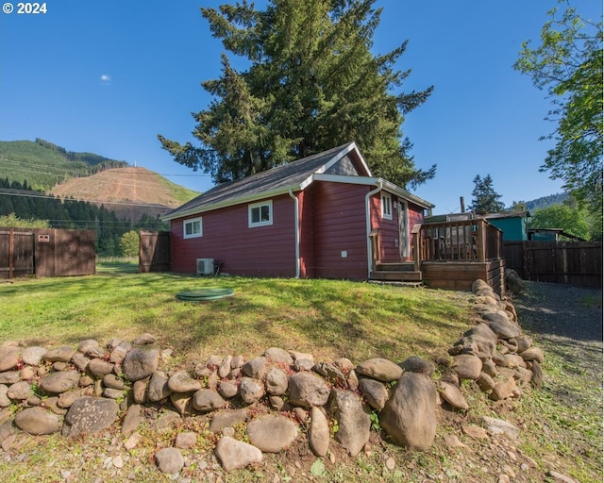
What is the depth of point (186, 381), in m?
2.34
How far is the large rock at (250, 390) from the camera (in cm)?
233.2
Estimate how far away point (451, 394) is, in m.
2.54
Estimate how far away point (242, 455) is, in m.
2.00
